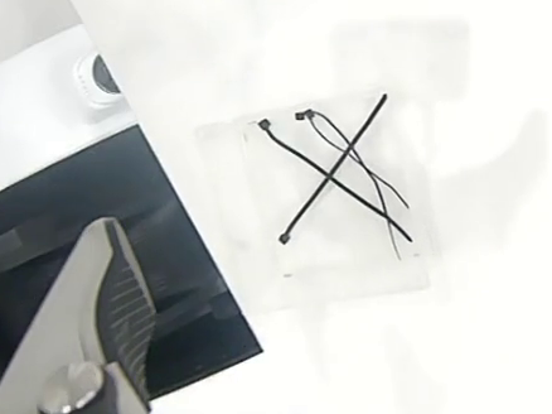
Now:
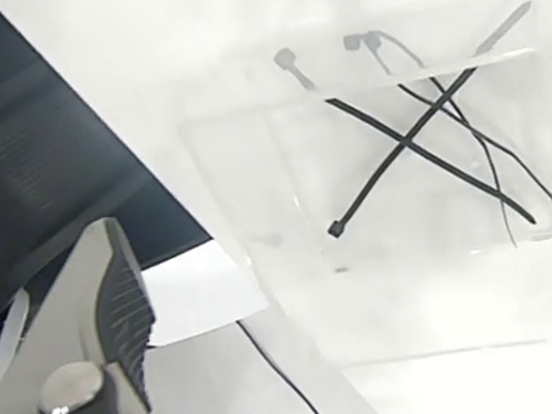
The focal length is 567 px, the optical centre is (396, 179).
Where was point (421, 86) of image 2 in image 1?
[336, 138]
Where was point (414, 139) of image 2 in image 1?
[334, 175]
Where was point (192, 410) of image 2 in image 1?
out of view
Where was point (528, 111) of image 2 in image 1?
[400, 159]
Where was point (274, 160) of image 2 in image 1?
[249, 187]
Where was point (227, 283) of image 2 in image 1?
out of view
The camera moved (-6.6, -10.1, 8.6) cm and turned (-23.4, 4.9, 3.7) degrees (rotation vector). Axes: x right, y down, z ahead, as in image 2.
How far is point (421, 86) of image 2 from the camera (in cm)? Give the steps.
In image 1: (336, 138)
Lens distortion: small
Corrected for the turn = (336, 138) rotated by (23.4, -4.9, -3.7) degrees = (264, -113)
Shift in y = -113 − 86 = -199 px
Pixels from centre = -113 − 179 = -292 px
Depth = (focal length × move down − pixels from centre × move ahead) / shift = (567 × (-10.1) − (-292) × 8.6) / (-199) = (-5726.7 − (-2511.2)) / (-199) = -3215.5 / (-199) = 16.2 cm
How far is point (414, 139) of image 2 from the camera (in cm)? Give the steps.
In image 1: (334, 175)
Lens distortion: small
Corrected for the turn = (334, 175) rotated by (23.4, -4.9, -3.7) degrees = (267, -67)
Shift in y = -67 − 139 = -206 px
Pixels from centre = -67 − 179 = -246 px
Depth = (focal length × move down − pixels from centre × move ahead) / shift = (567 × (-10.1) − (-246) × 8.6) / (-206) = (-5726.7 − (-2115.6)) / (-206) = -3611.1 / (-206) = 17.5 cm
